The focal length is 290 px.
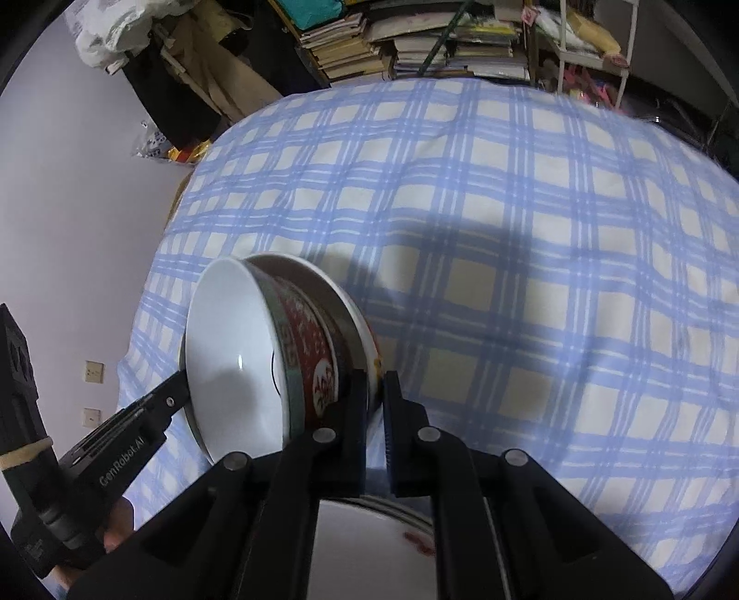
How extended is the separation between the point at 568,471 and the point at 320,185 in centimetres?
28.4

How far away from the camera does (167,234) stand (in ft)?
1.13

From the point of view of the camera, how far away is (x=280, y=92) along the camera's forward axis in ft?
2.37

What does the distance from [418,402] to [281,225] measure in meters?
0.18

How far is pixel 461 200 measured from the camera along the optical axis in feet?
0.58

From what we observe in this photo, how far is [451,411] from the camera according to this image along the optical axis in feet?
0.51

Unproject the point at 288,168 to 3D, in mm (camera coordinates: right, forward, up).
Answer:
(-80, 254, 139)

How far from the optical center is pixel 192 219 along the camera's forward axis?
30.3cm

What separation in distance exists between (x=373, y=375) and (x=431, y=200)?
0.416 ft

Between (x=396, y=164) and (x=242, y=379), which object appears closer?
(x=242, y=379)

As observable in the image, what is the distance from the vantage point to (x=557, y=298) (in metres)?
0.15

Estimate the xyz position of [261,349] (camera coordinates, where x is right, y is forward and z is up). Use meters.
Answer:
(-0.066, 0.165, -0.026)

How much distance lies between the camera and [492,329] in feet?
0.52

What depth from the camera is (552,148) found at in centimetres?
16.6

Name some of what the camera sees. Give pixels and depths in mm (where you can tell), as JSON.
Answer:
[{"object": "pale wall", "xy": [69, 230]}, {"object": "plate", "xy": [369, 530], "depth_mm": 147}]

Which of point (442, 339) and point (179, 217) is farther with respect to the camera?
point (179, 217)

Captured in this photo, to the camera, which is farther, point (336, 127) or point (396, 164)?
point (336, 127)

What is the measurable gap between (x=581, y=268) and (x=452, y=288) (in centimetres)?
9.0
